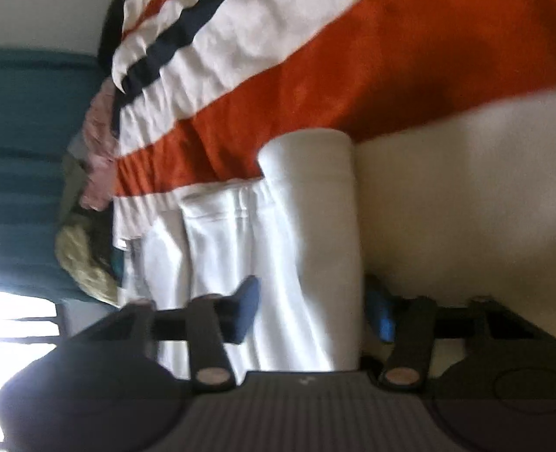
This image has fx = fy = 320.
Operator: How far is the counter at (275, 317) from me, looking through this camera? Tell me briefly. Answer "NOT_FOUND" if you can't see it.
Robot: NOT_FOUND
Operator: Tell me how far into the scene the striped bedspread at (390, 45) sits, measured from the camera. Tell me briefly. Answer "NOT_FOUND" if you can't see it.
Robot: Roughly 13.0 cm.
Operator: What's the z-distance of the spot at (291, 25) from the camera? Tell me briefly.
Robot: Somewhere near 20.3 cm.
